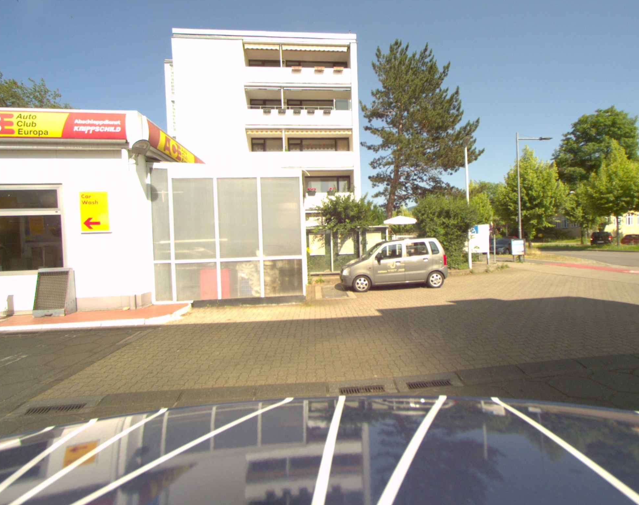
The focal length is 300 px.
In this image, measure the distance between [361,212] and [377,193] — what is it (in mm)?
6839

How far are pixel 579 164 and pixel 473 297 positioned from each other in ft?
185

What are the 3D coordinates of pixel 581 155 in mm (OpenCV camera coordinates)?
(42940, -15767, 45043)

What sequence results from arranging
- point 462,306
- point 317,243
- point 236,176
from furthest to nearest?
1. point 317,243
2. point 236,176
3. point 462,306

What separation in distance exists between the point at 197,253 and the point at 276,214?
2.10 meters

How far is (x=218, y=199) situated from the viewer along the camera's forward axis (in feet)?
24.3

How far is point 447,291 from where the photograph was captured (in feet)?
29.4

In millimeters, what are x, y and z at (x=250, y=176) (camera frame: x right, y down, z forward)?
(-1656, -1832, 7367)

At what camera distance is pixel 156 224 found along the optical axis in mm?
7601

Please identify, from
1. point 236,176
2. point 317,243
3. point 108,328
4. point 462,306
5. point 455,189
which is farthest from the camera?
point 455,189

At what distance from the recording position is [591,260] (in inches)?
678

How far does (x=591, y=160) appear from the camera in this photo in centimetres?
4522

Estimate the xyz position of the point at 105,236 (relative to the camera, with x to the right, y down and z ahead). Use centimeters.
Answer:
(-464, -35, 692)

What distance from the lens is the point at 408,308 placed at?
7030 mm

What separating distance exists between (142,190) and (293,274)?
13.2ft

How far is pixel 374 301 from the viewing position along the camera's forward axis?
8170mm

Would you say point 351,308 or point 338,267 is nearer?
point 351,308

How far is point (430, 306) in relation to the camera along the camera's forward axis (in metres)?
7.18

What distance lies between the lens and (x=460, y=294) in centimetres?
845

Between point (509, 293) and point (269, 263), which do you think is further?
point (509, 293)

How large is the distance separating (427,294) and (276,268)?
4.69 meters

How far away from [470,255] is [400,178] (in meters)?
11.9
